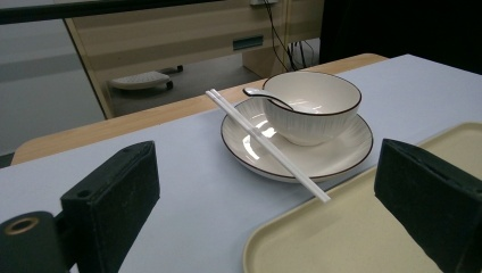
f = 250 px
Q: Jaw opening for the bowl? Answer in metres.
A: 0.098 metres
Q: Which sits closer to the camera, the spoon or the bowl, in this frame?
A: the spoon
Q: Distance of the white plate at (325, 159) from the lens? Answer in metres.
A: 0.288 metres
